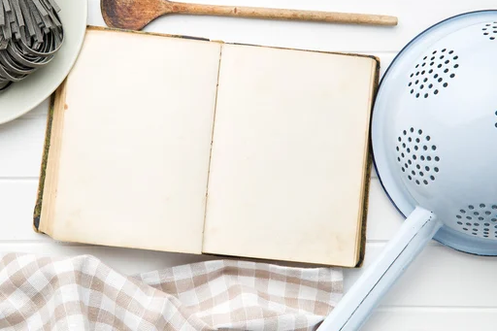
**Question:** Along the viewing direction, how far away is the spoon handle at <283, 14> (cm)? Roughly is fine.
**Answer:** 92 centimeters

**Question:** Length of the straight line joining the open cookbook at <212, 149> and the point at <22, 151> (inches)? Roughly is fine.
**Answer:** 8 inches

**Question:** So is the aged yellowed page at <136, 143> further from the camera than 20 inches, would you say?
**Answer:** yes

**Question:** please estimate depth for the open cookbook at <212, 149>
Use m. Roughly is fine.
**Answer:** 0.91 meters

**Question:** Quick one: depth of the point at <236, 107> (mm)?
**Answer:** 912 millimeters

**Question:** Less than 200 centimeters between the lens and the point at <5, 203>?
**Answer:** yes

